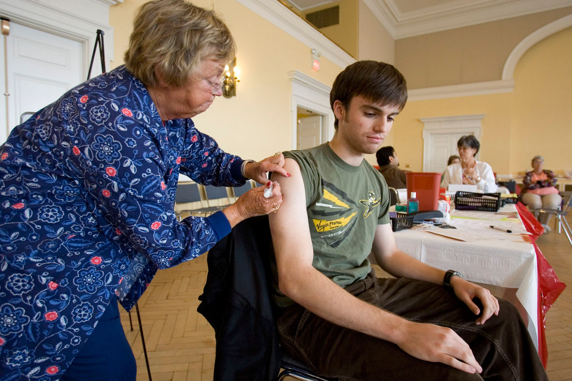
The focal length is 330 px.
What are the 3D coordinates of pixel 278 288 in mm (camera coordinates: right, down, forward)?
(-25, 325, 1098)

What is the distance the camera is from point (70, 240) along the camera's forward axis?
0.80 meters

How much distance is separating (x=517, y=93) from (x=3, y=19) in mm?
10825

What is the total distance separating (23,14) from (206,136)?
2.72 meters

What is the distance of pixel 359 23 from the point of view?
8039mm

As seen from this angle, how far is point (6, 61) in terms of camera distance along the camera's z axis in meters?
2.80

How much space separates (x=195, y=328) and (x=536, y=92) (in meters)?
10.5

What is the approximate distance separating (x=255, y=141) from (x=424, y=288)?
4631mm

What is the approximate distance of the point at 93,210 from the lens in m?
0.81

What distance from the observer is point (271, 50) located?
5.75 meters

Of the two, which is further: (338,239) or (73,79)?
(73,79)

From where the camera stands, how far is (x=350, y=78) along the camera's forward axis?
1229 mm

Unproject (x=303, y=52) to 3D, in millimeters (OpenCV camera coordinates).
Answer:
(352, -2750, 6582)

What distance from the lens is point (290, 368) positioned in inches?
41.5

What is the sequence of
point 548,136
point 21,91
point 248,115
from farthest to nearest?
point 548,136
point 248,115
point 21,91

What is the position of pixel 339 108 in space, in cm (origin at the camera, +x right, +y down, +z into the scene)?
(21, -32, 130)

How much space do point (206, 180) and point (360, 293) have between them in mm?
730

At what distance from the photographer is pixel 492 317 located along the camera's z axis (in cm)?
103

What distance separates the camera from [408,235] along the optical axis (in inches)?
61.2

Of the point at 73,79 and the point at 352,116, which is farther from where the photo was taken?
the point at 73,79

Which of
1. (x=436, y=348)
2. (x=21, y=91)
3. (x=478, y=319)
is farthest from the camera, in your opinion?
(x=21, y=91)

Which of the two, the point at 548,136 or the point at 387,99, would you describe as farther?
the point at 548,136

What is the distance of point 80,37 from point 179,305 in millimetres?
2726
